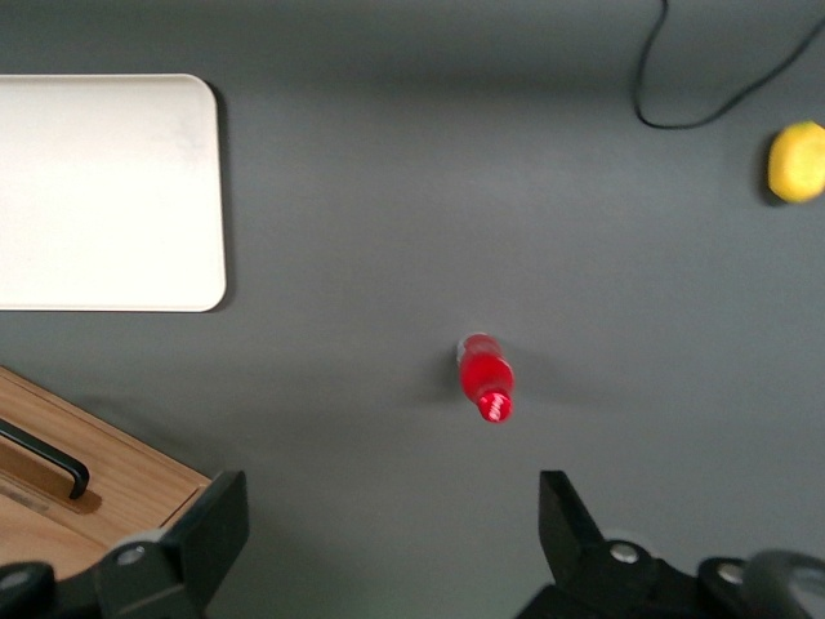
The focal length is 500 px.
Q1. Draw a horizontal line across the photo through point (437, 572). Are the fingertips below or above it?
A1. above

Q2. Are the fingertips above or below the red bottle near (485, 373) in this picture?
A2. below

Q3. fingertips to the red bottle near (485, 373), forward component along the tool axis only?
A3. 30.2 centimetres

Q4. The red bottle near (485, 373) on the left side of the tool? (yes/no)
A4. no

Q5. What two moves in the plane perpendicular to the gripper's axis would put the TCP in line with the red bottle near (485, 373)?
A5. right 6.9 centimetres, down 4.4 centimetres

